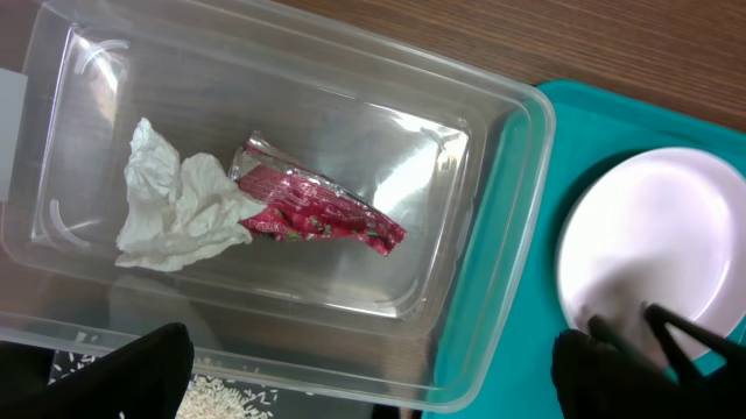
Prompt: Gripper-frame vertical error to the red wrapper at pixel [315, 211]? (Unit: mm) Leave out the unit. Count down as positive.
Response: 42

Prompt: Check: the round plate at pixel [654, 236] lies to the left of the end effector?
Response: nope

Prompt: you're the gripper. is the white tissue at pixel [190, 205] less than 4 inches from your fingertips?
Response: nope

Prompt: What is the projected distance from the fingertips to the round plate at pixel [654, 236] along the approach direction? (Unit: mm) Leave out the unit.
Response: 207

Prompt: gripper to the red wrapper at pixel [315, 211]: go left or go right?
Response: left

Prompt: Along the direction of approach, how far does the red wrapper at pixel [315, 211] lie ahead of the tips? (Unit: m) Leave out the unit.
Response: 0.162

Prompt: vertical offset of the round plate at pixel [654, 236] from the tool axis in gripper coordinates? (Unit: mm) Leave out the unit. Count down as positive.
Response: 88

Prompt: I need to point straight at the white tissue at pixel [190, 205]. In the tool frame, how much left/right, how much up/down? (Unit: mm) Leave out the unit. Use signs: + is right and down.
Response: [-116, 30]

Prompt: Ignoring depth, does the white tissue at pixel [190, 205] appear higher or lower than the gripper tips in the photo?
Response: higher

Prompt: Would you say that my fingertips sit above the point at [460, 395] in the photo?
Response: yep

